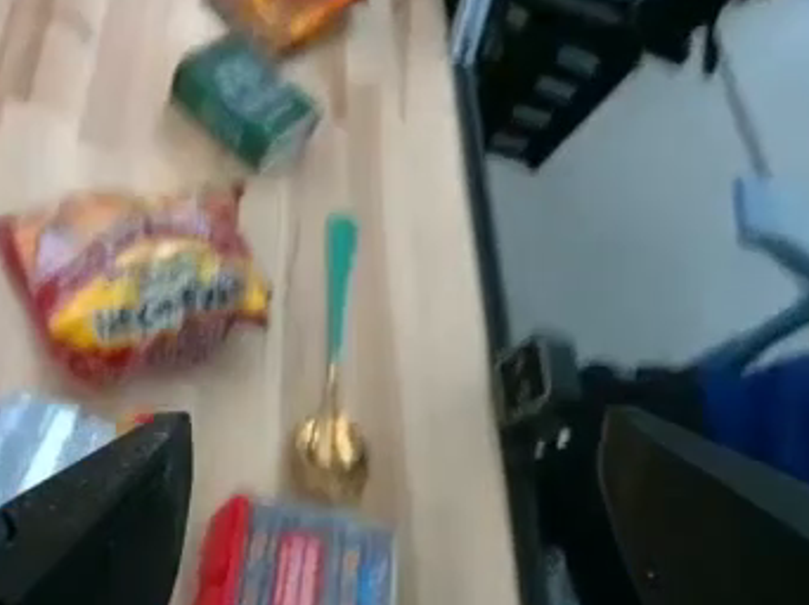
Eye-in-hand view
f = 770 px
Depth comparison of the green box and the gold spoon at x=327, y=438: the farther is the green box.
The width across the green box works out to six centimetres.
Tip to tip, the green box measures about nine centimetres.
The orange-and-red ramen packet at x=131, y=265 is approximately eleven centimetres in width.
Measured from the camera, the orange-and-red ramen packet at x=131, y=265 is thirty-eight centimetres away.
